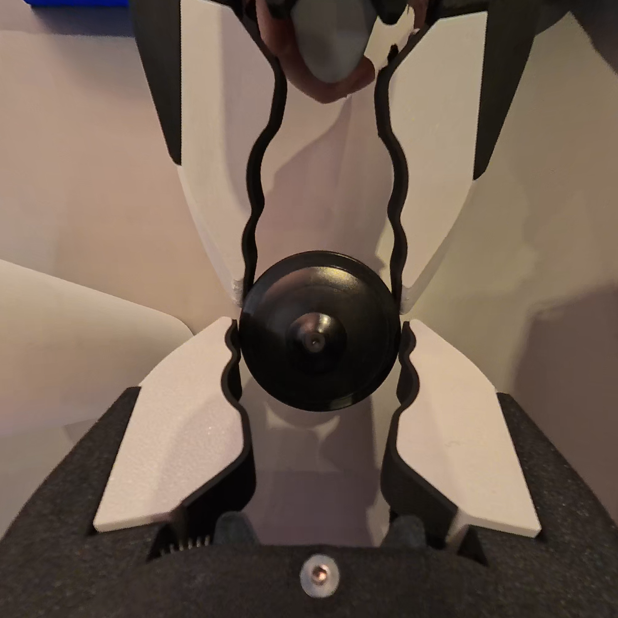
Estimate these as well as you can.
**Question:** If you measured straight from the spot at pixel (25, 52) to the spot at pixel (228, 37) with a ruler, what would you get? In mm, please. Just the number.
**Answer:** 346

**Question:** Give me the range from the camera to the spot at pixel (228, 37). In mm, please. Just the number.
**Answer:** 100

**Question:** How far off is the spot at pixel (77, 610) from the spot at pixel (302, 611)? In mm, please. Just the number.
**Answer:** 33

**Question:** What's the distance to the spot at pixel (0, 147) from the camera position? In mm, please. Just the number.
**Answer:** 311

**Question:** How much further from the camera does the spot at pixel (270, 328) appear to be than the spot at pixel (302, 611)? In mm, please. Just the number.
**Answer:** 86

